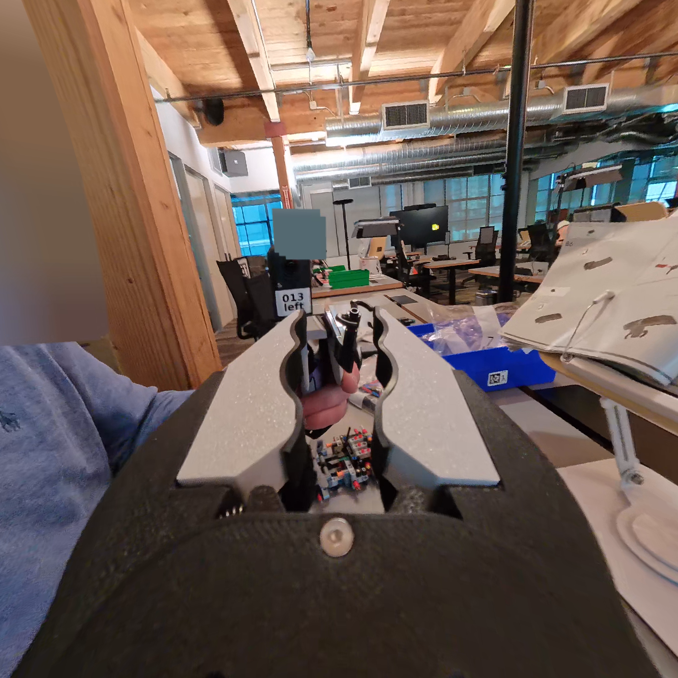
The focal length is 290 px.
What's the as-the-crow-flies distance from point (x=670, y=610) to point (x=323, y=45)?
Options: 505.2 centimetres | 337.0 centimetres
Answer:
505.2 centimetres
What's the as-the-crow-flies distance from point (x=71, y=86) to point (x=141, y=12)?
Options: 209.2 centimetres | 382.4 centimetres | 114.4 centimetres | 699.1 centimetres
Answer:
382.4 centimetres
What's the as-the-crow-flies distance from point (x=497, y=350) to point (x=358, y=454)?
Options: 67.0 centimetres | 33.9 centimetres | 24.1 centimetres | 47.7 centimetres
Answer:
33.9 centimetres
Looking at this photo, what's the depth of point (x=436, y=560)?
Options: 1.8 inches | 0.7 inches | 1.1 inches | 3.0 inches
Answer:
1.8 inches
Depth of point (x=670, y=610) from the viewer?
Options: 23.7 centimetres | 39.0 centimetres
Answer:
23.7 centimetres
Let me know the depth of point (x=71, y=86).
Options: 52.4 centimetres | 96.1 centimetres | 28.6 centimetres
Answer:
52.4 centimetres
